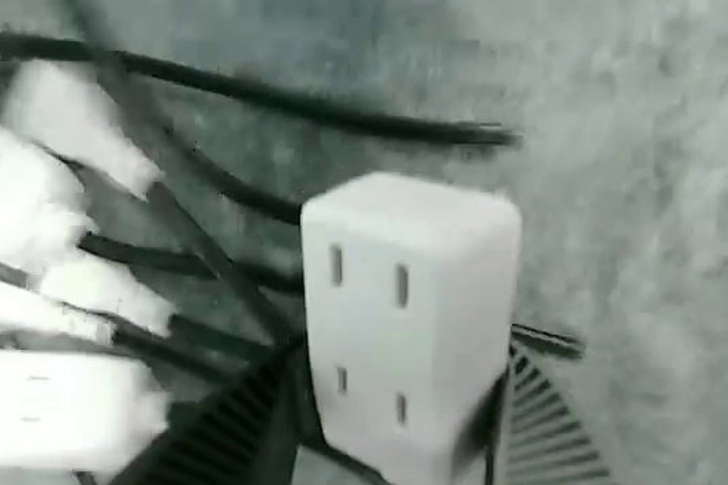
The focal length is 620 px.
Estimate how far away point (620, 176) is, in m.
0.14
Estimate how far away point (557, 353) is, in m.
0.16
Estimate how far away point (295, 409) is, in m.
0.12
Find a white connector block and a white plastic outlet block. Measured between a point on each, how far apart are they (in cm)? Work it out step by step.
White connector block: at (82, 130), depth ≈ 16.3 cm
White plastic outlet block: at (410, 260), depth ≈ 10.0 cm
Gap across the image ≈ 8.8 cm
Depth gap = 16.3 − 10.0 = 6.3 cm
Distance = √(gap across the image² + depth gap²) = √(8.8² + 6.3²) = 10.8 cm
